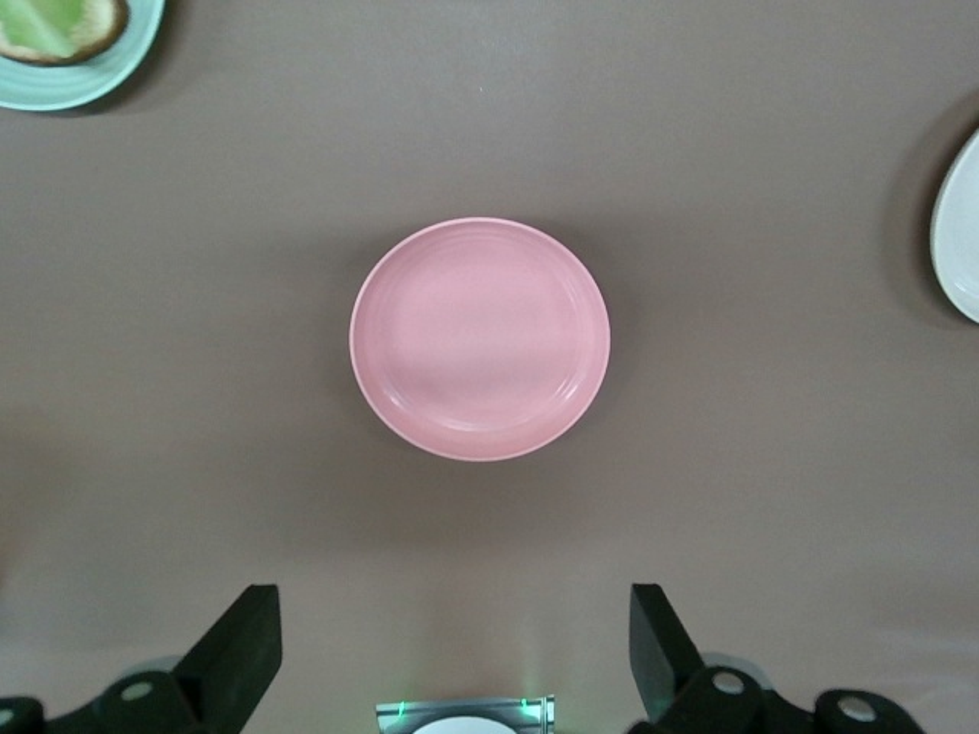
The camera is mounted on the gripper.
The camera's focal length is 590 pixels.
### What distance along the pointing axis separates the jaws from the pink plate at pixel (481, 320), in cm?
31.3 cm

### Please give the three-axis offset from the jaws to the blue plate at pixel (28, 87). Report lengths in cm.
Left by 29.2 cm, up by 22.8 cm and forward by 23.9 cm

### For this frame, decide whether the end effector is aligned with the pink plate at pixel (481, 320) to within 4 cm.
No

